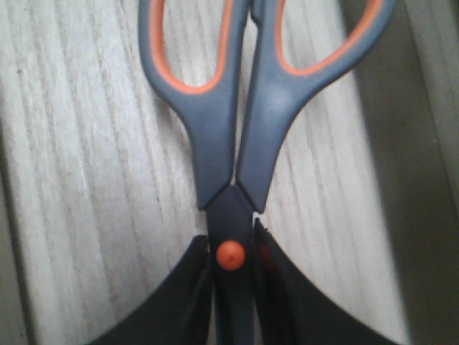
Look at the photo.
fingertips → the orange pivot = 0.012 metres
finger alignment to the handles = left by 0.004 metres; up by 0.045 metres
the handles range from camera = 0.105 metres
